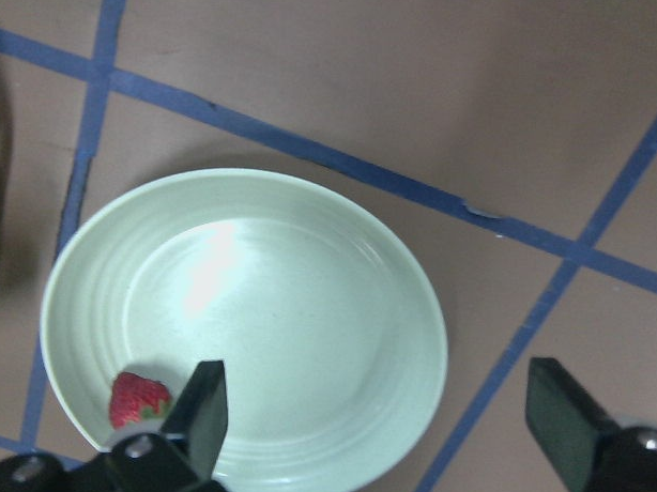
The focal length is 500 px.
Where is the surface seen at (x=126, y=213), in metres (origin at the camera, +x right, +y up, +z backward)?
(-0.089, 0.014, -0.222)

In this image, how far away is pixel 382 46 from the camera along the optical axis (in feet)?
0.688

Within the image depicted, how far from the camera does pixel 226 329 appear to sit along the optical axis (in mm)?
260

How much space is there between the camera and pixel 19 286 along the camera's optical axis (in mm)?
264

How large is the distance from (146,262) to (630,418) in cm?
27.5

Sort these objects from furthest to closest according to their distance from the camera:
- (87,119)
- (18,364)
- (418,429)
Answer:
1. (18,364)
2. (418,429)
3. (87,119)

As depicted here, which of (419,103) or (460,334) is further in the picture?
(460,334)

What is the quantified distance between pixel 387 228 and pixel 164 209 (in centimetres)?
10.0

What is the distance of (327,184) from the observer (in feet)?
0.764

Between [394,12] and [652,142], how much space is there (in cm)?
12.8

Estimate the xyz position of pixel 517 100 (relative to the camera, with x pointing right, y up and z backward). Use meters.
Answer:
(0.082, 0.063, -0.215)

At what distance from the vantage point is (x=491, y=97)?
215 millimetres

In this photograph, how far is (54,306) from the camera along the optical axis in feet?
0.791

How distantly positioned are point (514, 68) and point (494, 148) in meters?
0.034

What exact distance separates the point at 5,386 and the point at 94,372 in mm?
70

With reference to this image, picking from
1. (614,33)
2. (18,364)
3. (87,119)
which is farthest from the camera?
(18,364)

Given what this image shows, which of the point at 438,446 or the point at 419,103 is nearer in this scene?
the point at 419,103

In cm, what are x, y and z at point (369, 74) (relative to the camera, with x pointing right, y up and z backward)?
(1.8, 7.4, -21.4)

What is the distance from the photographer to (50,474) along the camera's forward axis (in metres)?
0.092

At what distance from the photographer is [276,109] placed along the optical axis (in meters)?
0.222

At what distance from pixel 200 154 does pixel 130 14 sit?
0.063 m

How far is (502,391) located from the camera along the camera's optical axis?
27.5cm

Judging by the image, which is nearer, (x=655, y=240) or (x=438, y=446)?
(x=655, y=240)
